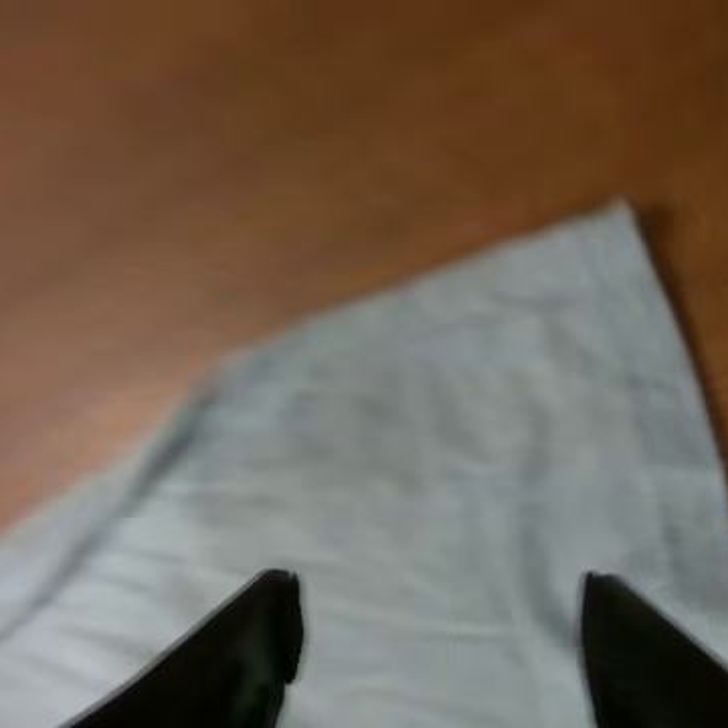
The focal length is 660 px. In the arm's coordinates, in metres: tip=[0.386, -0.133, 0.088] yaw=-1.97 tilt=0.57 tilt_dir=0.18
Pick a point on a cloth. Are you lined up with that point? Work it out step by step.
Cloth: pixel (443, 453)
Spot straight below the gripper: (555, 499)
Error right in the picture ≈ -0.034 m
Error up in the picture ≈ 0.012 m
Picture right, in the arm's axes = (cos(yaw), sin(yaw)) = (cos(-1.97), sin(-1.97)) = (-0.389, -0.921)
Picture up, in the arm's axes = (-sin(yaw), cos(yaw)) = (0.921, -0.389)
Move = error right × picture right + error up × picture up = -0.034 × (-0.389, -0.921) + 0.012 × (0.921, -0.389) = (0.024, 0.027) m
Goal = tip + move = (0.386, -0.133) + (0.024, 0.027) = (0.410, -0.106) m
Distance to move = √(0.024² + 0.027²) = 0.036 m
Lined up (within 0.02 m)? 0.036 ≥ 0.02, so no
